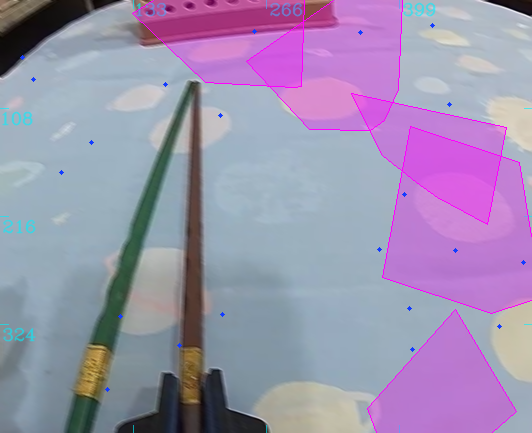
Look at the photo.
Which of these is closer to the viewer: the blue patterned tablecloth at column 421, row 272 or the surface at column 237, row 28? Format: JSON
{"answer": "blue patterned tablecloth at column 421, row 272"}
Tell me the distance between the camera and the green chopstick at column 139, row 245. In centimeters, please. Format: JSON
{"answer_cm": 16.8}
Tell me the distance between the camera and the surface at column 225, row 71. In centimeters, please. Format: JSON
{"answer_cm": 28.4}
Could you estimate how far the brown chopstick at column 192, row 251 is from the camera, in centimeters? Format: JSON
{"answer_cm": 16.2}
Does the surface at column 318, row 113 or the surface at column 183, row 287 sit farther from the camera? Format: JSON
{"answer": "surface at column 318, row 113"}
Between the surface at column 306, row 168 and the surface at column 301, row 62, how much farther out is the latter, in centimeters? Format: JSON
{"answer_cm": 9.0}
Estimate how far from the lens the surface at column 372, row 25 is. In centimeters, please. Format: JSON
{"answer_cm": 34.9}
